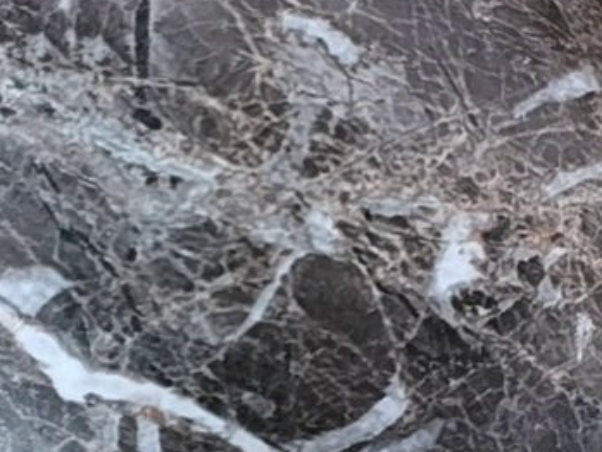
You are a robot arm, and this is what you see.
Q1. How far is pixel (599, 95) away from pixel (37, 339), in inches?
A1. 4.6 inches

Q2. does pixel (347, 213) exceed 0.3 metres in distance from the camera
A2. No

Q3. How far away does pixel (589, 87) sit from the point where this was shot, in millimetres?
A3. 110 millimetres

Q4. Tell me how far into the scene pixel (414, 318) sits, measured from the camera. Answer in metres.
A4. 0.101 metres

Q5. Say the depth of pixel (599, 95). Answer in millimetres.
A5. 110 millimetres

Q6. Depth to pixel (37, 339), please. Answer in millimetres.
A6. 93 millimetres

